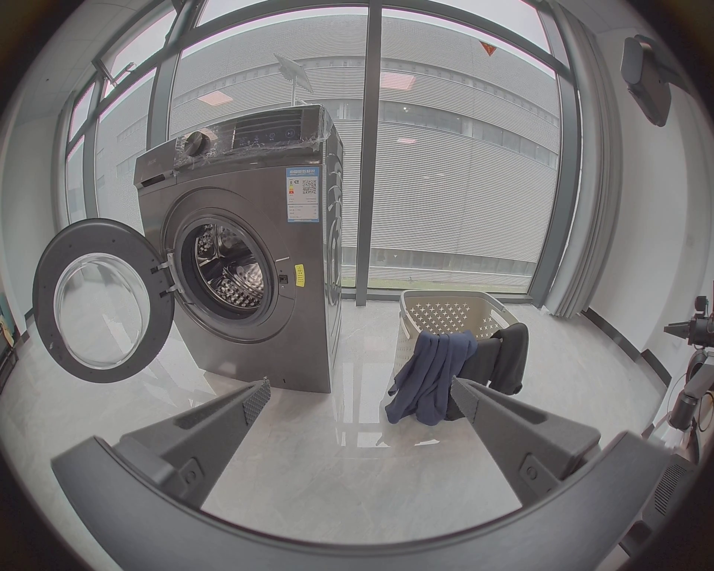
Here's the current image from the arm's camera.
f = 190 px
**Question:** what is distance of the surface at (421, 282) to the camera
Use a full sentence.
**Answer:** Measured from the camera, the surface at (421, 282) is 1.33 m away.

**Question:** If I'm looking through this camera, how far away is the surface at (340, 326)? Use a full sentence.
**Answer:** In camera coordinates, the surface at (340, 326) has a depth of 0.88 m.

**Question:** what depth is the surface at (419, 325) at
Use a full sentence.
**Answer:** The depth of the surface at (419, 325) is 0.73 m.

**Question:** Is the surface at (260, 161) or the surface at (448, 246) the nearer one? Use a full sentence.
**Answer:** Between the surface at (260, 161) and the surface at (448, 246), the one more in the foreground is the surface at (260, 161).

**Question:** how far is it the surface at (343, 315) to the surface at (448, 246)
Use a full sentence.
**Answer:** The real-world distance between the surface at (343, 315) and the surface at (448, 246) is approximately 0.82 m.

